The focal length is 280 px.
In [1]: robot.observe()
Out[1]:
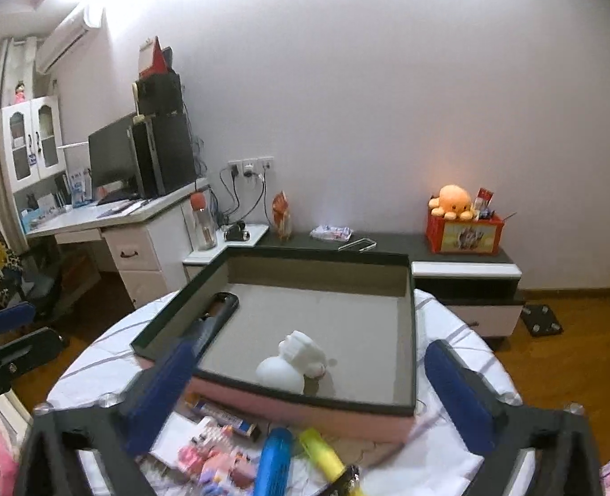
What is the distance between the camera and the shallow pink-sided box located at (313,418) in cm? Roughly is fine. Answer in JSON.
{"estimate_cm": 19}
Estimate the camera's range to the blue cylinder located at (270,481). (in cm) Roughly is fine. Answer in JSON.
{"estimate_cm": 14}
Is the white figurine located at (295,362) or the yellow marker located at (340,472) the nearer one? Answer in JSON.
{"estimate": "yellow marker"}
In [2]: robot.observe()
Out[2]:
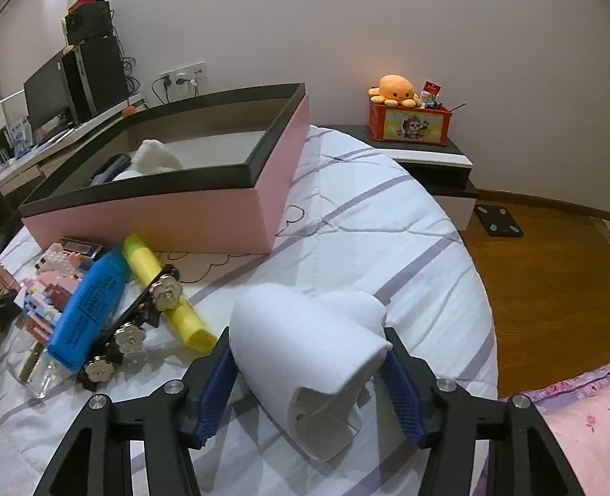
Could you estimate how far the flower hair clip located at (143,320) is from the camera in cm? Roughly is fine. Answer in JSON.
{"estimate_cm": 11}
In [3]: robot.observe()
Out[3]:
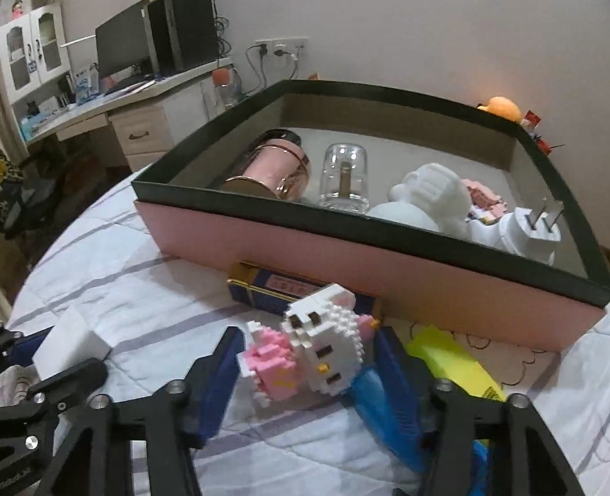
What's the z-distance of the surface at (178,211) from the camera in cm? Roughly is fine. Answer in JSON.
{"estimate_cm": 14}
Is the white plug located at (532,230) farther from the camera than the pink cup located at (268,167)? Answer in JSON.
{"estimate": false}
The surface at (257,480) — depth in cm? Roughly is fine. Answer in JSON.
{"estimate_cm": 8}
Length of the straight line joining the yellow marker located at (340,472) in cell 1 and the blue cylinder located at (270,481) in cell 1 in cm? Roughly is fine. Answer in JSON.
{"estimate_cm": 5}
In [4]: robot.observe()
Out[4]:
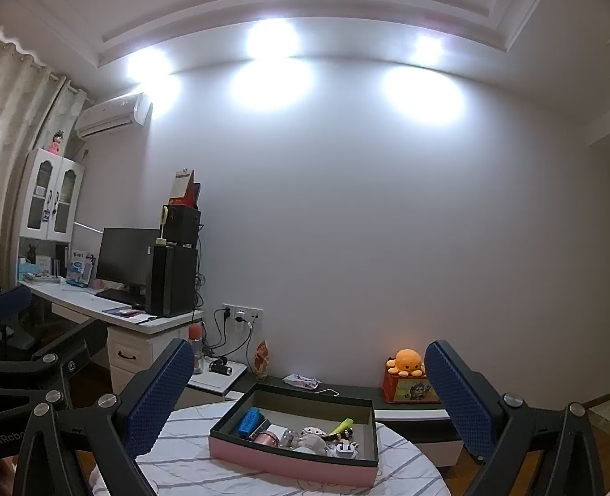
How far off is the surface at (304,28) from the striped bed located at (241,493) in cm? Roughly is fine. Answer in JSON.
{"estimate_cm": 212}
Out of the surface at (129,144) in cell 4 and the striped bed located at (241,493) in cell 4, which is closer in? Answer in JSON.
{"estimate": "striped bed located at (241,493) in cell 4"}
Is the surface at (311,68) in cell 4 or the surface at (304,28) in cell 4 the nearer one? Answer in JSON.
{"estimate": "surface at (304,28) in cell 4"}
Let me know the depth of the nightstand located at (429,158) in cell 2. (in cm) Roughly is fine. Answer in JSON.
{"estimate_cm": 93}
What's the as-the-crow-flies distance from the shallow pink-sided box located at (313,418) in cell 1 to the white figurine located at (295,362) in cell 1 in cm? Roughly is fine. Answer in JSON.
{"estimate_cm": 5}
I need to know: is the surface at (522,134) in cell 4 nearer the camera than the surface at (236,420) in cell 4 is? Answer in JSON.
{"estimate": false}
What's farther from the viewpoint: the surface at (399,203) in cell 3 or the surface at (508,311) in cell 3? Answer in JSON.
{"estimate": "surface at (399,203) in cell 3"}
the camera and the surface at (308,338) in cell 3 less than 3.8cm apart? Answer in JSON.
{"estimate": false}
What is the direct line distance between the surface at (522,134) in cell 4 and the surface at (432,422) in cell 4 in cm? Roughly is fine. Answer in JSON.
{"estimate_cm": 202}
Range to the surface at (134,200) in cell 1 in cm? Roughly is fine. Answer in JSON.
{"estimate_cm": 115}
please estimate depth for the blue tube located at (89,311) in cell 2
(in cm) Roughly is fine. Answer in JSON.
{"estimate_cm": 11}
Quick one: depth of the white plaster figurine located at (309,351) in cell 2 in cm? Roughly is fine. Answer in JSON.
{"estimate_cm": 7}
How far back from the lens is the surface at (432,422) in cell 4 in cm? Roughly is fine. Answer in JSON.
{"estimate_cm": 102}
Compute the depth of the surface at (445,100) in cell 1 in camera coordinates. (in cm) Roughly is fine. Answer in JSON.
{"estimate_cm": 98}
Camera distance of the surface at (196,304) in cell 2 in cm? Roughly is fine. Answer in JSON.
{"estimate_cm": 14}
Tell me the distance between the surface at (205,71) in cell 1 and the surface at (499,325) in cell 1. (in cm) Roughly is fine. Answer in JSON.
{"estimate_cm": 183}
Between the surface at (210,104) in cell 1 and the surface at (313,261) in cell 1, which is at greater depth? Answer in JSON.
{"estimate": "surface at (210,104) in cell 1"}
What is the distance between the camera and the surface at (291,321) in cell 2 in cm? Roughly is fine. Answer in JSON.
{"estimate_cm": 8}
